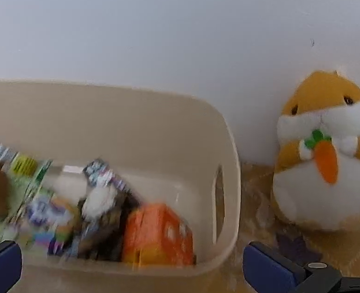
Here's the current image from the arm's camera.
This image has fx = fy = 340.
Prompt: For this image, determine the depth of the bin near x=92, y=284. (in inches) Just the number.
Response: 7.9

Prompt: Quick one: depth of the carrot near x=331, y=158? (in inches) Just the number.
Response: 12.7

Prompt: the camera and pixel x=289, y=213 more than 9 inches apart? (Y/N)
Response: Y

Prompt: What depth does the camera see pixel x=47, y=72 at? (in inches) Just the number.
Response: 16.3

